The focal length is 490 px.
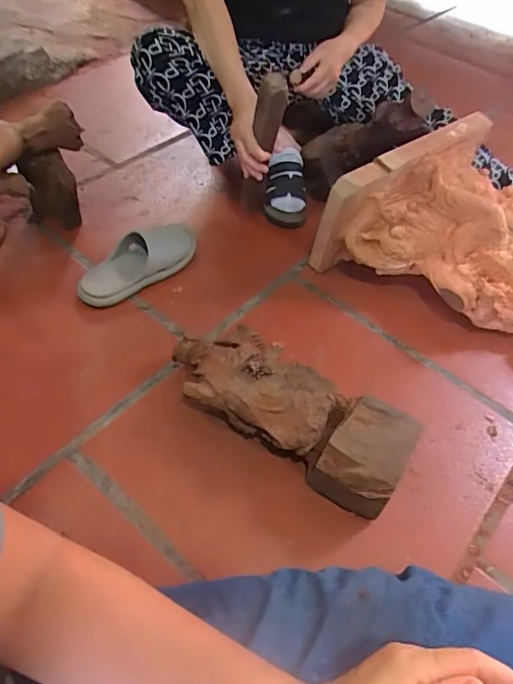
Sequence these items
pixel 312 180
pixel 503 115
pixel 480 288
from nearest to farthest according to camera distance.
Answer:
pixel 480 288
pixel 312 180
pixel 503 115

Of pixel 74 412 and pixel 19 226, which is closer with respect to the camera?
pixel 74 412

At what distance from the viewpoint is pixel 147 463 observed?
0.719 metres

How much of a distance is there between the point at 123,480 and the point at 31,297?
0.378 m

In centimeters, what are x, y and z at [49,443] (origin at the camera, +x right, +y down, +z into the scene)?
(-30.7, 15.0, 74.3)

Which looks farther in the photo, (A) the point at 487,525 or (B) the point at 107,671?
(A) the point at 487,525

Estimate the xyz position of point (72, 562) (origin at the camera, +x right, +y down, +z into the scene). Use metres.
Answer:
(-0.123, 0.148, 0.337)

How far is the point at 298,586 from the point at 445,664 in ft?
0.532

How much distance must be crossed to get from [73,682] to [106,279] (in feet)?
2.220

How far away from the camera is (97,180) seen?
109.2cm

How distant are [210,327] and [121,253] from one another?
8.76 inches

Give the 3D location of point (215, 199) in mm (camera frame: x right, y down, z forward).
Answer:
(-90, -312, 1068)

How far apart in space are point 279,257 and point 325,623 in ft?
2.292

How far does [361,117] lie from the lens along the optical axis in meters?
1.107

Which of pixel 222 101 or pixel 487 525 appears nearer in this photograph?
pixel 487 525

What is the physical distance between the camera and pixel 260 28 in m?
1.039

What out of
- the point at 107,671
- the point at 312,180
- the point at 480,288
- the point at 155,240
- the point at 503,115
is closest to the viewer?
the point at 107,671

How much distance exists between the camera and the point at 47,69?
1.296m

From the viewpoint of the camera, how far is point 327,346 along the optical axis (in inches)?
34.18

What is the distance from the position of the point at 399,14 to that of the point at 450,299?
4.684 feet

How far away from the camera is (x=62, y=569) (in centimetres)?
33.1

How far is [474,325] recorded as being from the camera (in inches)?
35.12

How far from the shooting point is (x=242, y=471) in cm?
71.6
